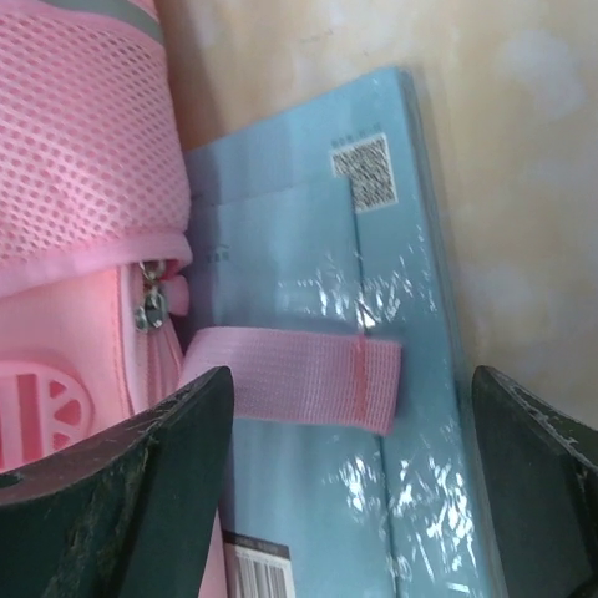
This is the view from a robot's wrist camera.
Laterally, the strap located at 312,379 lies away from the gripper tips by 0.012 m to the left.
